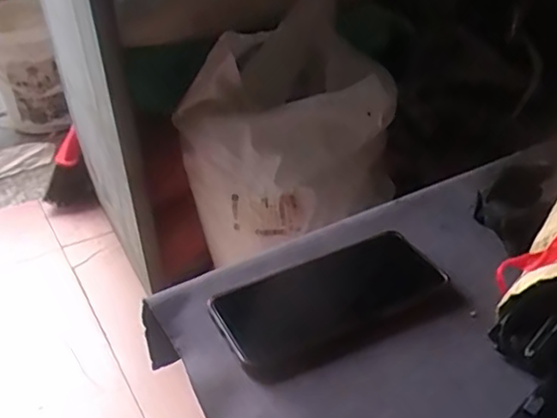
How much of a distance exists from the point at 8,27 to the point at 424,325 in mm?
1217

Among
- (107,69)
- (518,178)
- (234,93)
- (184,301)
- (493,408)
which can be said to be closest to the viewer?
(493,408)

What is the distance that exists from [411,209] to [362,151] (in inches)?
18.42

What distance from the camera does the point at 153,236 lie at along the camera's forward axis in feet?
3.700

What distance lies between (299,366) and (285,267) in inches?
3.69

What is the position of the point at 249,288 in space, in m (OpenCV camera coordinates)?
(-0.021, 0.058, 0.453)

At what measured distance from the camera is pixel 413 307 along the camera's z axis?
1.433 feet

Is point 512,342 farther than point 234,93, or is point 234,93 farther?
point 234,93

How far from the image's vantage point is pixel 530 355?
0.383 meters

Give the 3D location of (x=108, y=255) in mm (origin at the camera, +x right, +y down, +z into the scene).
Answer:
(-362, 99, 1339)

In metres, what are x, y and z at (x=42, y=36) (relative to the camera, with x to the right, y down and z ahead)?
(-0.517, -0.378, 1.397)

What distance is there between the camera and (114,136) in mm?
1002

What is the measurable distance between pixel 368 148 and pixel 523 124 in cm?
52.3

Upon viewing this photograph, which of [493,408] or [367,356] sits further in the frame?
[367,356]

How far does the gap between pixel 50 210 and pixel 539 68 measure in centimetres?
111.0

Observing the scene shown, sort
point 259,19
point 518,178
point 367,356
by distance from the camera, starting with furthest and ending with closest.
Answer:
point 259,19
point 518,178
point 367,356

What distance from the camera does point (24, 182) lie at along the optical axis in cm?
149.0

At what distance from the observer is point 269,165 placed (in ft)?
3.172

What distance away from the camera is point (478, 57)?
1411 mm

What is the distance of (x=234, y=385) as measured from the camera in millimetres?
401

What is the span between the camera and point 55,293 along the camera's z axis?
4.588 ft

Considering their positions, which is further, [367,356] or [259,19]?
[259,19]

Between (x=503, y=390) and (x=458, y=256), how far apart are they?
0.127m
